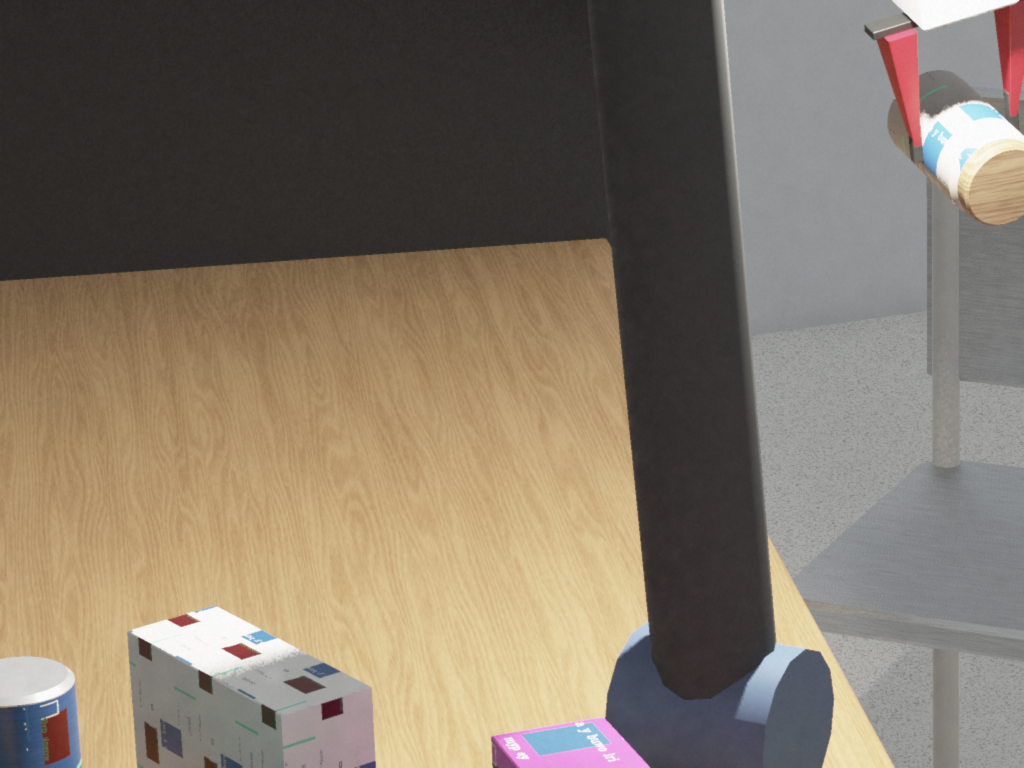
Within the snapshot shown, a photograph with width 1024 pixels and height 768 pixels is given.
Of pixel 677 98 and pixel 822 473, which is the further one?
pixel 822 473

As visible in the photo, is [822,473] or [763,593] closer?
[763,593]

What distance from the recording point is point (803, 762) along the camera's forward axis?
2.319 m

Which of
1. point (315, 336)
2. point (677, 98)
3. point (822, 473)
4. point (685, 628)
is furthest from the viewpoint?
point (822, 473)

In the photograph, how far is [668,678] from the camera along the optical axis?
7.531 ft

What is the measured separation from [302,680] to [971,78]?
3.765 m

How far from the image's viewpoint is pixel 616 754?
2045 millimetres

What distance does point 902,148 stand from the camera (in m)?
2.582

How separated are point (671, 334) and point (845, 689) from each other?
0.507m

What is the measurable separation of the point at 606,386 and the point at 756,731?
1.005 metres

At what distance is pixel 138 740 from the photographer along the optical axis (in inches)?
87.75

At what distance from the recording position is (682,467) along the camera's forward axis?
222.0 cm

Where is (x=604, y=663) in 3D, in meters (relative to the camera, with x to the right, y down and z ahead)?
(0.065, 0.197, 2.669)

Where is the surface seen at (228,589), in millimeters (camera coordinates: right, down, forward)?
(-212, 153, 2830)

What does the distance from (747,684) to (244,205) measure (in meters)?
1.442

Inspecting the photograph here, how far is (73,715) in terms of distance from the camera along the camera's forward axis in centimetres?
239.8

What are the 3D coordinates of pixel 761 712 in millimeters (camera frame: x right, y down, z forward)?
(149, 196, 2268)

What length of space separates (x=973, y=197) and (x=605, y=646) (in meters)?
0.437

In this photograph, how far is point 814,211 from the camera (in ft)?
18.805

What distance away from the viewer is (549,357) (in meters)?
3.330

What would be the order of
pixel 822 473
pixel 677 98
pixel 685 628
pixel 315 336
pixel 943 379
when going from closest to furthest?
pixel 677 98
pixel 685 628
pixel 315 336
pixel 943 379
pixel 822 473

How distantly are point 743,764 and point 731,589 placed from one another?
10.8 cm
